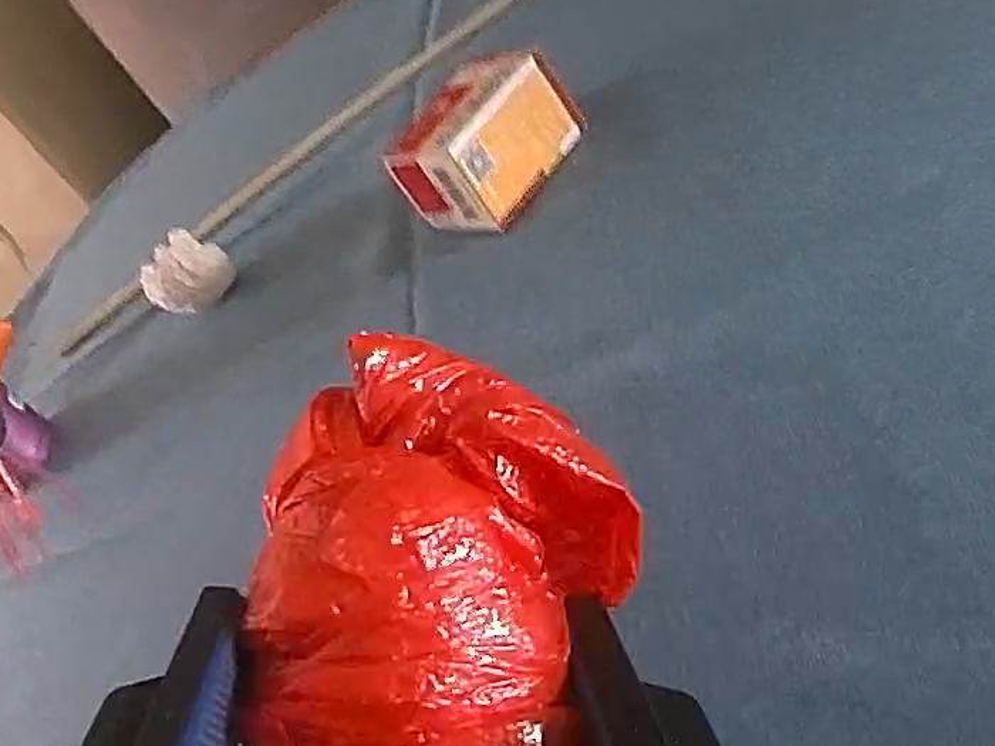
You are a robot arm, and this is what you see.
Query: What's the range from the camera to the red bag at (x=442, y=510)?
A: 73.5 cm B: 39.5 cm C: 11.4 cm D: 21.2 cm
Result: C
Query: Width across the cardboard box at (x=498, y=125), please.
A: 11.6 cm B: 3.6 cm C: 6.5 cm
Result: C
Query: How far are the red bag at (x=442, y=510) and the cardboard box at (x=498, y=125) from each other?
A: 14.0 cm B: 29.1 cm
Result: B
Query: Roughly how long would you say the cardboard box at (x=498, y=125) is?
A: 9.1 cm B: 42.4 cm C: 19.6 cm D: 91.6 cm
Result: A
